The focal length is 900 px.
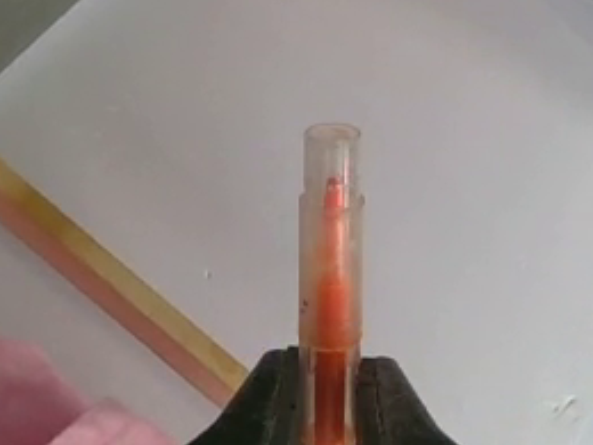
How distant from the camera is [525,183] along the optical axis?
2.778 ft

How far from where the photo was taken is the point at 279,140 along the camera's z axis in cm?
80.3

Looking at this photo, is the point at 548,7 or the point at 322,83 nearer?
the point at 322,83

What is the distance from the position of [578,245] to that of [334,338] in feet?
2.488

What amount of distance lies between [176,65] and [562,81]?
0.376 metres

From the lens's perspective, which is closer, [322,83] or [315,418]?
[315,418]

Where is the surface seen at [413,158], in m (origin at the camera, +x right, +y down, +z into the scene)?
(0.109, -0.058, 0.827)

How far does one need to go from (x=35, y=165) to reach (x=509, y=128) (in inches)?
17.08

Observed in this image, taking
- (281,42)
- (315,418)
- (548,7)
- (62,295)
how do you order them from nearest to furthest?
(315,418) → (62,295) → (281,42) → (548,7)

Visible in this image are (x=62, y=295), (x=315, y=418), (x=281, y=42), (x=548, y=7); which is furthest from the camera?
(x=548, y=7)

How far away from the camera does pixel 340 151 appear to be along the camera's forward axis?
0.128 meters

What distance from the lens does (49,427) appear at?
33.5 centimetres

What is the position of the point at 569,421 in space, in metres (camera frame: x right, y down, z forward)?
(0.251, 0.183, 0.807)

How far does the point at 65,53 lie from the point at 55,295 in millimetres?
206

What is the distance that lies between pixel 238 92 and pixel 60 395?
491 mm

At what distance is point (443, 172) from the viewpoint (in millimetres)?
831

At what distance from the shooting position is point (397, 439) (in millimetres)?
98

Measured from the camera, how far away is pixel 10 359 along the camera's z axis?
0.351 m

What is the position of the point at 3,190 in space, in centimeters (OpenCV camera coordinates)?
(-17.1, -1.8, 53.4)

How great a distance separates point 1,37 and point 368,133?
1.059 feet

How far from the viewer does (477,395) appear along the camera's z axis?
2.603ft

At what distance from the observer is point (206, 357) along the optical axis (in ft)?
1.758
